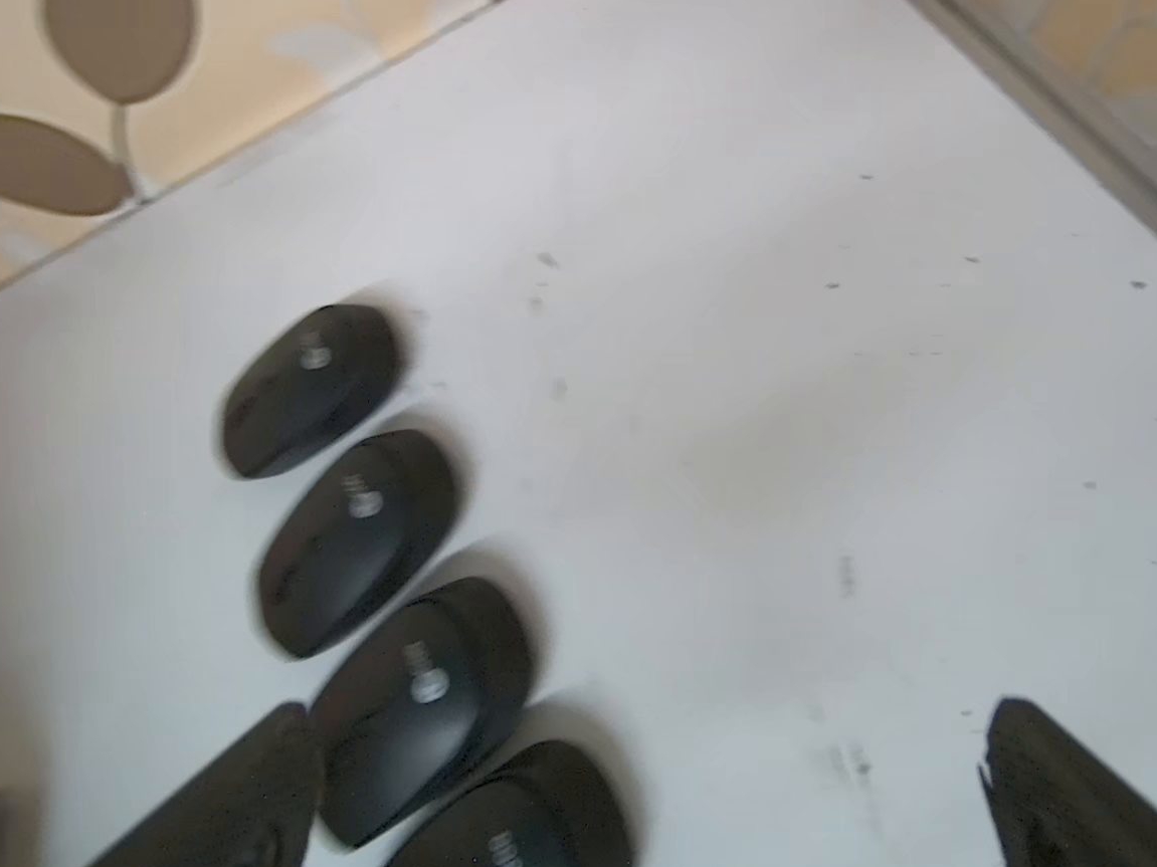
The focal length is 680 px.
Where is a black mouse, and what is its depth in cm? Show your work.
Position in the image: (371, 517)
Edges: (305, 495), (402, 585)
Span in pixels = √((402 − 305)² + (585 − 495)²) = 132 px
True span ≈ 5.5 cm
Distance = focal length × true span / span in pixels = 680 × 5.5 / 132 = 28.3 cm
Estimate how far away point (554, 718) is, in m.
0.247
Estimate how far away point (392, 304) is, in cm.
35.2
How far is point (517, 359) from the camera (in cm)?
31.7
